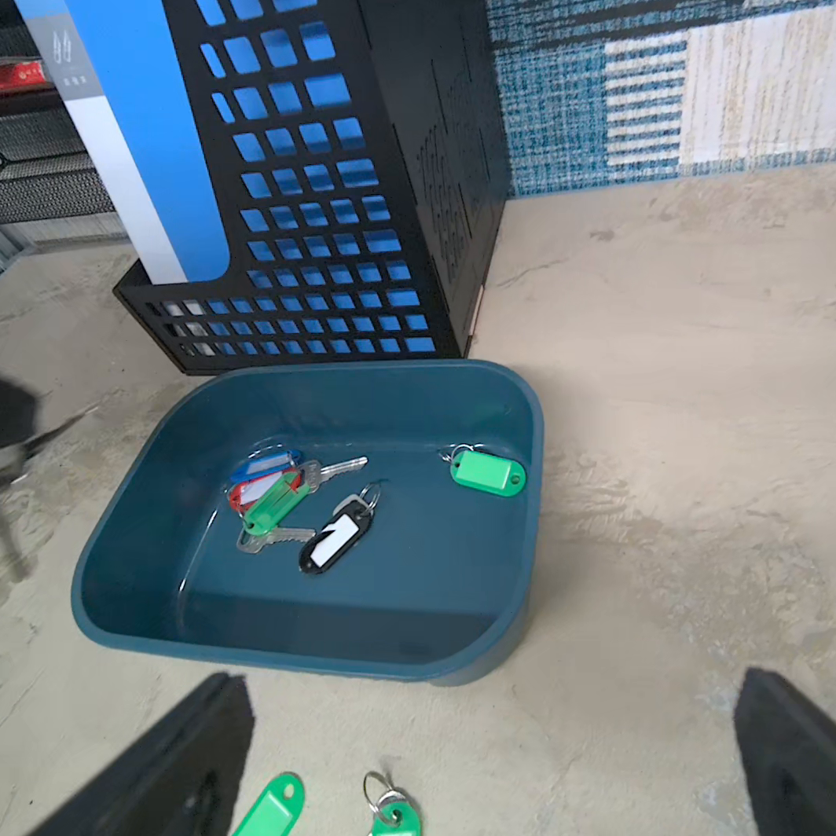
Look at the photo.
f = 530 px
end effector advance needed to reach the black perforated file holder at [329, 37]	0.236 m
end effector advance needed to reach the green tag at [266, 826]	0.077 m
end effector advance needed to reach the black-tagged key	0.209 m
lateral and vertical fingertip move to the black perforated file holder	left: 0.080 m; up: 0.121 m
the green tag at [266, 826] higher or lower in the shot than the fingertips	lower
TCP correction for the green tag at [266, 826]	left: 0.107 m; down: 0.191 m
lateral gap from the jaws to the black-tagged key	left: 0.092 m
